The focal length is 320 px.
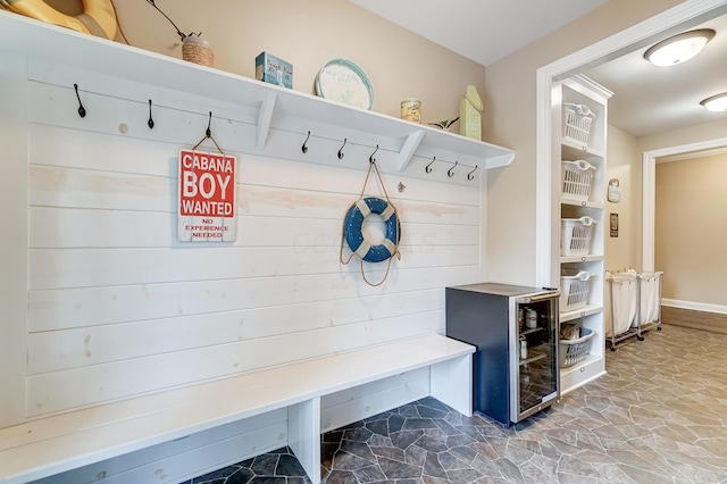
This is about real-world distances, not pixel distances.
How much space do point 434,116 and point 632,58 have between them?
65.0 inches

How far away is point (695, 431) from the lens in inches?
73.1

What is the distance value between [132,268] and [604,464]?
2371 millimetres

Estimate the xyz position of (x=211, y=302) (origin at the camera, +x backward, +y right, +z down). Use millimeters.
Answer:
(-1498, -706, 283)

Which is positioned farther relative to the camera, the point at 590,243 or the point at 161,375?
the point at 590,243

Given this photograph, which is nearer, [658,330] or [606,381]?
[606,381]

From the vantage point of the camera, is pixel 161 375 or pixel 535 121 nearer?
pixel 161 375

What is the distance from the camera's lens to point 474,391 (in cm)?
208

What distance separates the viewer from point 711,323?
431 cm

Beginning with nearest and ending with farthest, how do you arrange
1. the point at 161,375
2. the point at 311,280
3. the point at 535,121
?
the point at 161,375 → the point at 311,280 → the point at 535,121

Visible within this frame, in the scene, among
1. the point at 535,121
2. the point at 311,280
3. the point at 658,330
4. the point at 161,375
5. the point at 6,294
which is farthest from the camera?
the point at 658,330

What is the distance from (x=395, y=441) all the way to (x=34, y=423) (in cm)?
156

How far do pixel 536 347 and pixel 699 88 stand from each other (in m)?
2.99

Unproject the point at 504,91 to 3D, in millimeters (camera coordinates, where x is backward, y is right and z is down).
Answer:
(-2428, 1067, -1135)

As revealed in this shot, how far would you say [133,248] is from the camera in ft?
4.39

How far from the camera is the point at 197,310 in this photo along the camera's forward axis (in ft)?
4.81

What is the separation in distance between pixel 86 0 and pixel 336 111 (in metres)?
1.02

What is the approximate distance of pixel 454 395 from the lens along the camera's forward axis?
2.08m

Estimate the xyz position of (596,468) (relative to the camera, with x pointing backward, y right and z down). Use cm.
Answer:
(-155, 112, 109)

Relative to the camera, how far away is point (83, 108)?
4.08ft

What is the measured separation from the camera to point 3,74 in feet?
3.72

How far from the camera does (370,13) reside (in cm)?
197

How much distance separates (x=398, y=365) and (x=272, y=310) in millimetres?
729
